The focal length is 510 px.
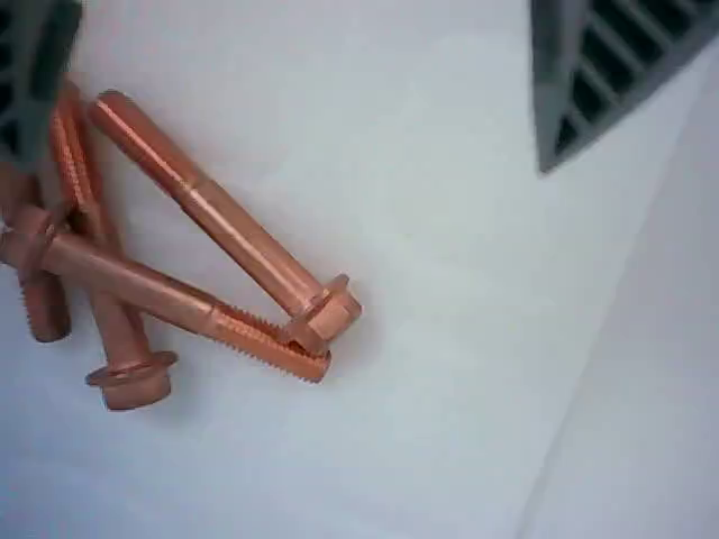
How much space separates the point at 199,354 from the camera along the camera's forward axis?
0.22 meters

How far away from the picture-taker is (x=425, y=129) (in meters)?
0.24

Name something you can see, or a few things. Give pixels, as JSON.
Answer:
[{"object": "bolts", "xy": [226, 225]}]

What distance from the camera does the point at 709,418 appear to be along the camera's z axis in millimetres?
251

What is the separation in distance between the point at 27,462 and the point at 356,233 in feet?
0.55

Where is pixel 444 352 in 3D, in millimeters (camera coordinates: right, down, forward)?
(45, 42, 239)

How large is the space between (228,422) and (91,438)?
0.06 meters

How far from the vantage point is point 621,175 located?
0.25 meters

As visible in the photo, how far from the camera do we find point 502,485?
0.23m

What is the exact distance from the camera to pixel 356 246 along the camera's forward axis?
0.24 m

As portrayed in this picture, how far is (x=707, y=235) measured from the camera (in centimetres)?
25.7

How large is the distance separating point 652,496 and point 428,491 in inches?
4.28

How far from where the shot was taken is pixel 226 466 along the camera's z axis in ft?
0.71

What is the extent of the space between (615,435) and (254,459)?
0.17 meters

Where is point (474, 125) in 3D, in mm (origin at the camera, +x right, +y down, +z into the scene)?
(59, -64, 239)
